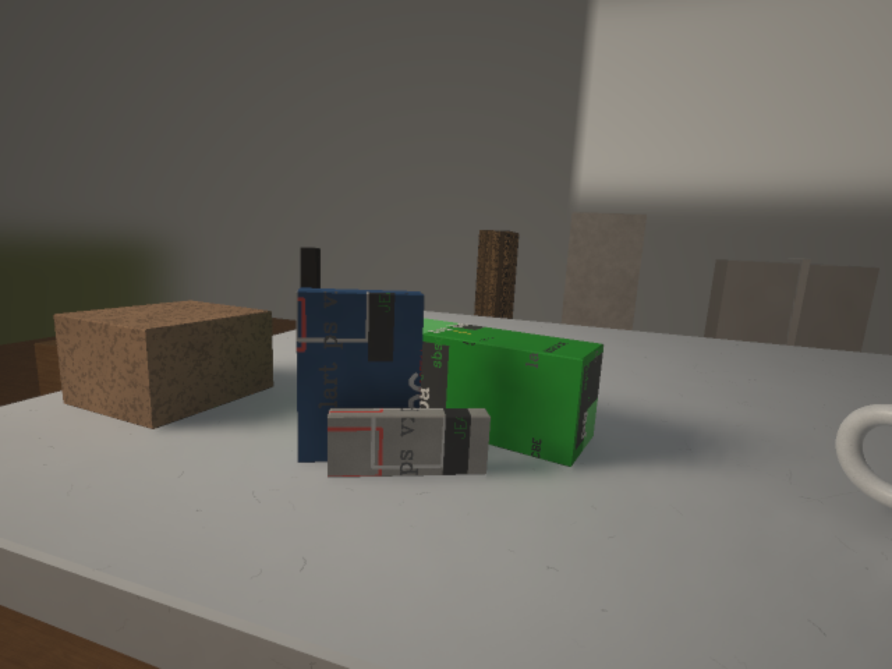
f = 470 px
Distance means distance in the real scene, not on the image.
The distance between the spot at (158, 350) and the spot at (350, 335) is 0.126m.
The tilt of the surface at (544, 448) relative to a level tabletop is 90°.
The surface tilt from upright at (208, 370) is 0°.
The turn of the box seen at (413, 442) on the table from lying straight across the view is 8°.
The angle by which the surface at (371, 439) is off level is 90°.
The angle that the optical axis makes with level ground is 11°.
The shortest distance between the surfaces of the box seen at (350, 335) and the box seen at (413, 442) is 0.006m.
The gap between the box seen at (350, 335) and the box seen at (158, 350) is 0.094m.
